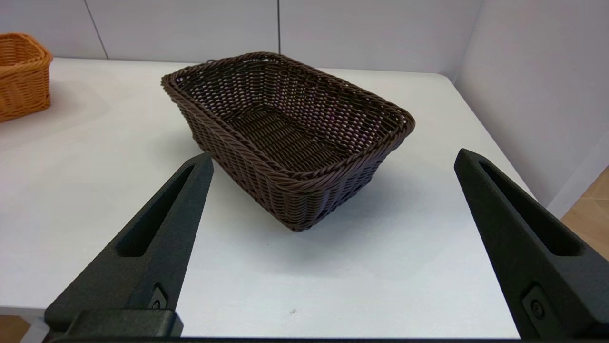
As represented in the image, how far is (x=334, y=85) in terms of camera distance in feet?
1.31

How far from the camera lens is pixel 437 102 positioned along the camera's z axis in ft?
1.84

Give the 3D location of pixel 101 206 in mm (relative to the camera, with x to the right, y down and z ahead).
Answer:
(-232, 37, 347)

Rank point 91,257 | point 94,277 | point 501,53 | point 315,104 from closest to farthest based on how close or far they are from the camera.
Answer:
point 94,277 → point 91,257 → point 315,104 → point 501,53

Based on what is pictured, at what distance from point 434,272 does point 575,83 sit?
0.29m

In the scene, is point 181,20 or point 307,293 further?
point 181,20

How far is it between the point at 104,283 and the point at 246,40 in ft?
2.15

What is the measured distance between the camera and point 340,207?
35.2 centimetres

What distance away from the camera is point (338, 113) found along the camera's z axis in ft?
1.33

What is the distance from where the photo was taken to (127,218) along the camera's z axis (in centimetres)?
33.3

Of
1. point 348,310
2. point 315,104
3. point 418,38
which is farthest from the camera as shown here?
point 418,38

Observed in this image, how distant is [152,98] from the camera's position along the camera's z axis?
55.3 centimetres

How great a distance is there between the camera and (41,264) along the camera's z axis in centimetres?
28.7

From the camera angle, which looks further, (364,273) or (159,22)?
(159,22)

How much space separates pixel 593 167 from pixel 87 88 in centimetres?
79.0

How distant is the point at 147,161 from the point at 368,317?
33.8 centimetres

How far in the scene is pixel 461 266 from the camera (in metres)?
0.29

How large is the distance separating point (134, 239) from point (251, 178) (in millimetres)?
238

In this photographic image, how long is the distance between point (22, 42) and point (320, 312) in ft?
2.18

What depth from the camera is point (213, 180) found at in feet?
1.25

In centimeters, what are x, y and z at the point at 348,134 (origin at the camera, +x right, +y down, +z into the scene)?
(5.7, -5.1, 40.1)

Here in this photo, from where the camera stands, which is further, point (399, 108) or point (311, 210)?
point (399, 108)

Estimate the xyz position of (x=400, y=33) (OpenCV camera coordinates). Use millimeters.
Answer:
(192, -282, 614)
